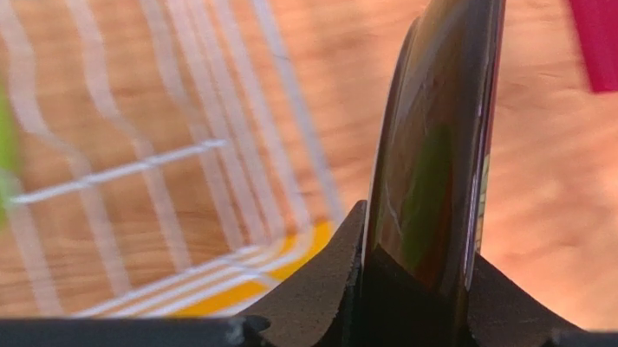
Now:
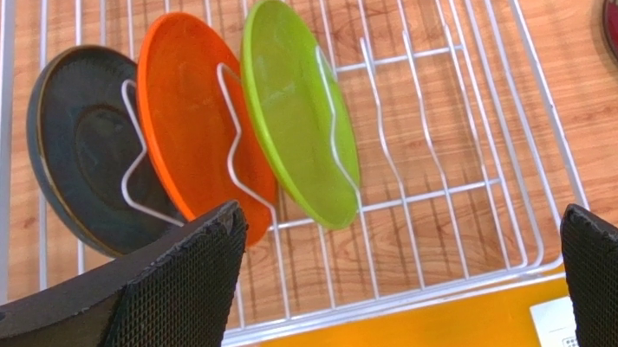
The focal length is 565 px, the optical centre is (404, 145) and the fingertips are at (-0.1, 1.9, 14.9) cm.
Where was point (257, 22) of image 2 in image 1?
out of view
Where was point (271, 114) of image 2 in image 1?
out of view
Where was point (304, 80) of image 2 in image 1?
out of view
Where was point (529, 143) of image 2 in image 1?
[249, 89]
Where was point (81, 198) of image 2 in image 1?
out of view
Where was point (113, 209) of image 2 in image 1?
out of view
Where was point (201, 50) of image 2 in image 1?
out of view
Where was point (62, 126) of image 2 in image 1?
out of view
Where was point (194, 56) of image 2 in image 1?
out of view
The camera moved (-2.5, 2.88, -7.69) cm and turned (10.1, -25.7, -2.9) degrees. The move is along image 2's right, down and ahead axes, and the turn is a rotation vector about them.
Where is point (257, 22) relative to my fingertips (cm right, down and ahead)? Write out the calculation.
Same point in image 1: out of view, so can't triangulate
Estimated depth ~ 31.3 cm
Right of the camera = (x - centre x) * depth / focal length = (257 - 404) * 31.3 / 565 = -8.1 cm
Down from the camera = (y - centre y) * depth / focal length = (22 - 145) * 31.3 / 565 = -6.8 cm
From the fingertips = (right, down, depth) - fingertips = (-8.1, -6.8, 31.3) - (-0.1, 1.9, 14.9) = (-8.0, -8.7, 16.4) cm
Would the fingertips close on that exact spot? no
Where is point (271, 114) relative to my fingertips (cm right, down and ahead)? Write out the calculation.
Same point in image 1: out of view, so can't triangulate
Estimated depth ~ 29.6 cm
Right of the camera = (x - centre x) * depth / focal length = (271 - 404) * 29.6 / 565 = -7.0 cm
Down from the camera = (y - centre y) * depth / focal length = (114 - 145) * 29.6 / 565 = -1.6 cm
From the fingertips = (right, down, depth) - fingertips = (-7.0, -1.6, 29.6) - (-0.1, 1.9, 14.9) = (-6.9, -3.5, 14.7) cm
Would the fingertips close on that exact spot? no
